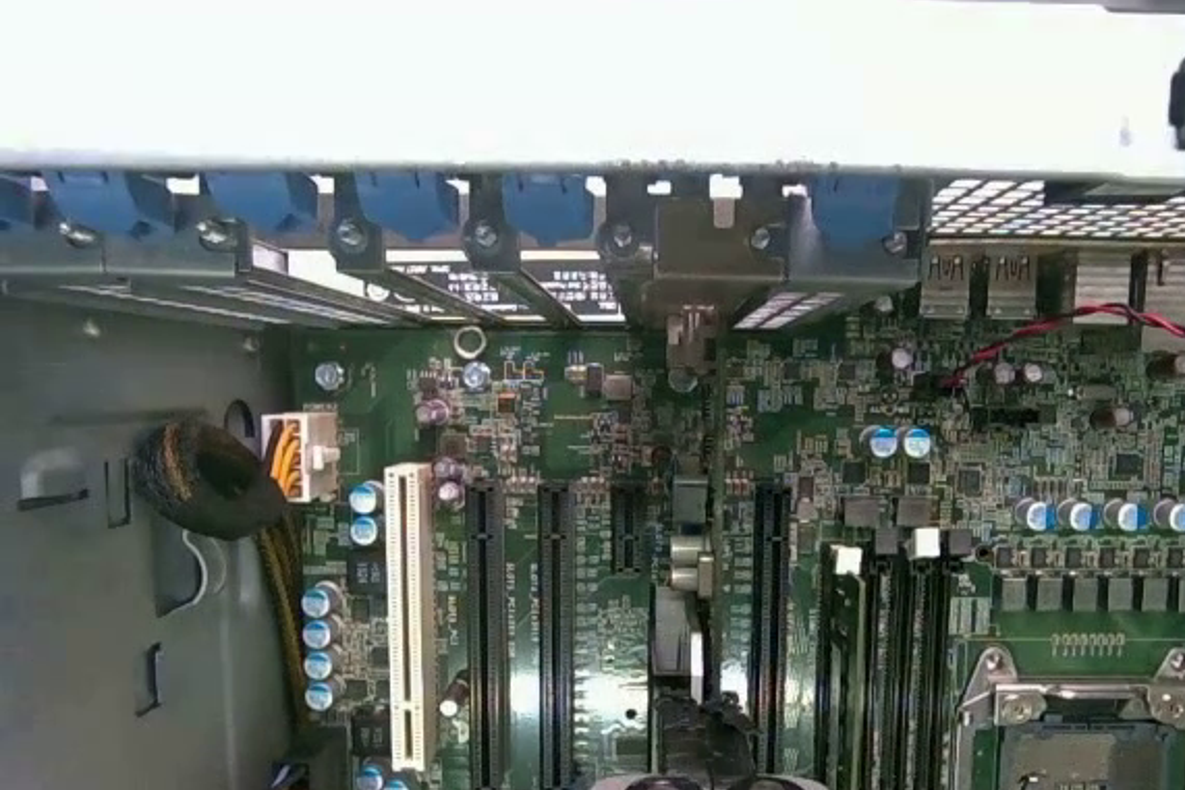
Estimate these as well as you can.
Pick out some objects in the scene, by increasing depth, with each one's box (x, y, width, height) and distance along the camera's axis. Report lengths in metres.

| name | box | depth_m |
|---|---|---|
| blue plastic clip | [44, 170, 130, 68] | 0.110 |
| blue plastic clip | [203, 172, 115, 62] | 0.111 |
| blue plastic clip | [355, 172, 106, 69] | 0.111 |
| blue plastic clip | [807, 176, 92, 73] | 0.111 |
| blue plastic clip | [502, 174, 92, 73] | 0.111 |
| black cable bundle | [135, 419, 151, 122] | 0.175 |
| white expansion slot | [384, 462, 54, 309] | 0.222 |
| silver blue capacitor | [903, 427, 29, 31] | 0.227 |
| silver blue capacitor | [861, 425, 38, 33] | 0.227 |
| silver blue capacitor | [349, 481, 35, 35] | 0.228 |
| silver blue capacitor | [349, 516, 33, 31] | 0.228 |
| silver blue capacitor | [301, 581, 44, 37] | 0.229 |
| silver blue capacitor | [1102, 500, 41, 33] | 0.229 |
| silver blue capacitor | [301, 614, 41, 35] | 0.230 |
| silver blue capacitor | [1013, 498, 41, 35] | 0.231 |
| black memory slot | [749, 483, 42, 290] | 0.232 |
| black memory slot | [538, 483, 37, 307] | 0.233 |
| black memory slot | [465, 481, 46, 309] | 0.236 |

